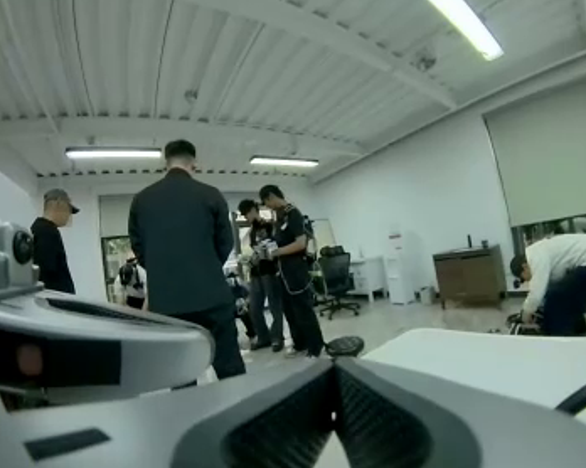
pixel (285, 344) compared to pixel (354, 122), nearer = pixel (285, 344)
range pixel (354, 122) to pixel (492, 298) (metres) = 3.01
pixel (160, 79) vs pixel (378, 310) nearer camera = pixel (160, 79)
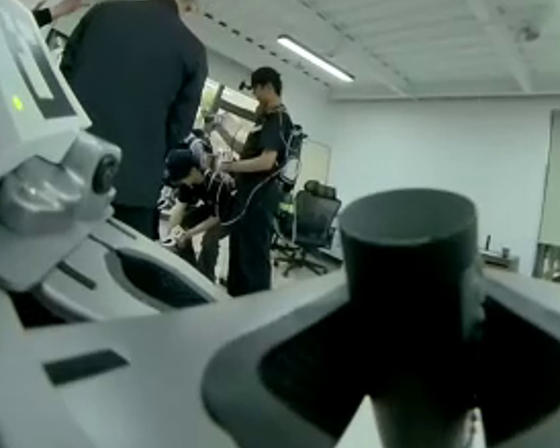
pixel (518, 228) compared to pixel (262, 37), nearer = pixel (518, 228)
range pixel (262, 37) to pixel (528, 123) (metres) = 3.81
